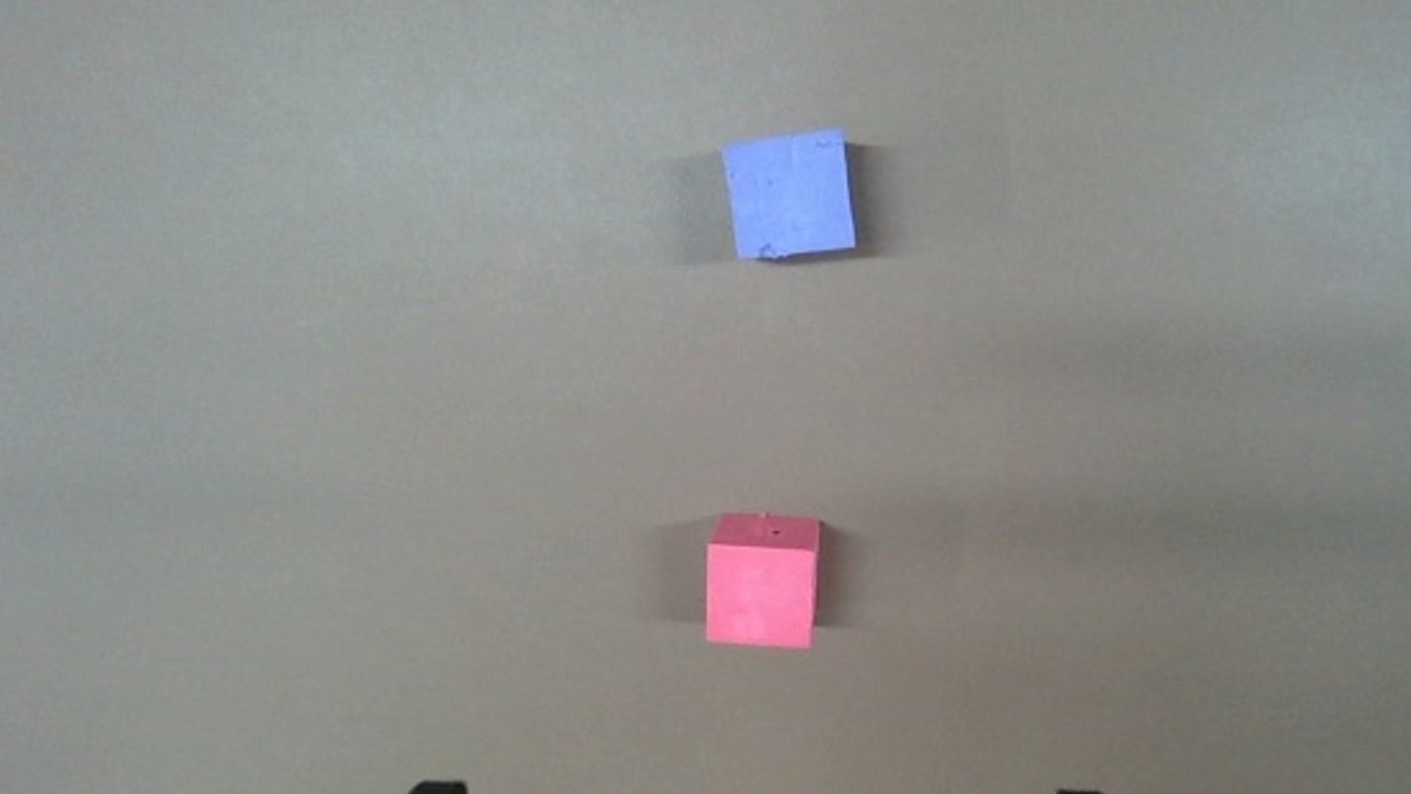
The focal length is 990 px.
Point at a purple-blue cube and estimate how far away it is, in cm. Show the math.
Pixel: (784, 182)
Opposite edges: (782, 136), (797, 255)
Size in pixels = √((797 − 782)² + (255 − 136)²) = 120 px
Real size ≈ 6.0 cm
Distance = focal length × real size ÷ size in pixels = 990 × 6.0 ÷ 120 = 49.5 cm
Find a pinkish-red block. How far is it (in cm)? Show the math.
Pixel: (761, 552)
Opposite edges: (757, 645), (765, 515)
Size in pixels = √((765 − 757)² + (645 − 515)²) = 130 px
Real size ≈ 7.8 cm
Distance = focal length × real size ÷ size in pixels = 990 × 7.8 ÷ 130 = 59.4 cm
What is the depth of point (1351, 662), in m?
0.616
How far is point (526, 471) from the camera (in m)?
0.605
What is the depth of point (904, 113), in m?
0.551
